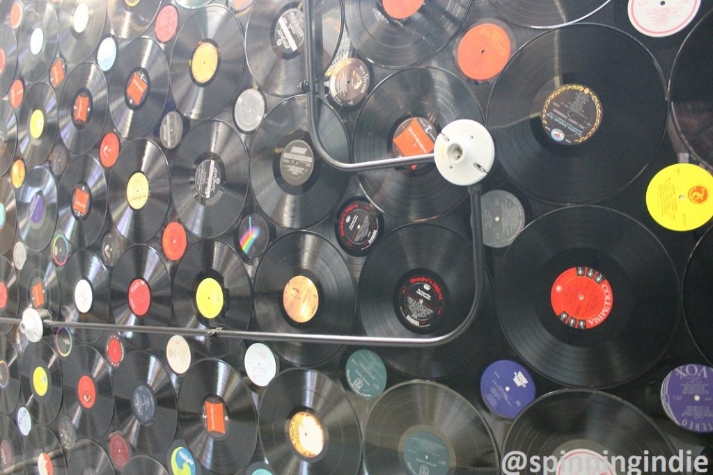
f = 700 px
Estimate depth: the vinyl record at (x=588, y=298).
A) 173.4cm
B) 267.0cm
C) 112.6cm
D) 411.2cm
=> C) 112.6cm
Am I right that the vinyl record at (x=588, y=298) is wider than 60cm?
A) No
B) Yes
=> A) No
